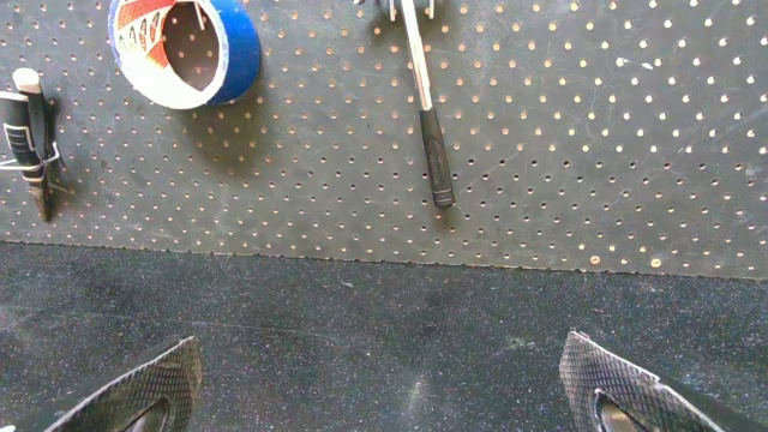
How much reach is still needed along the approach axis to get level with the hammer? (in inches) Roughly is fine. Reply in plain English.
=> The fingertips would draw level with the hammer after a forward move of 10in.
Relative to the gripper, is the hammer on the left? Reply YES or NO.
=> NO.
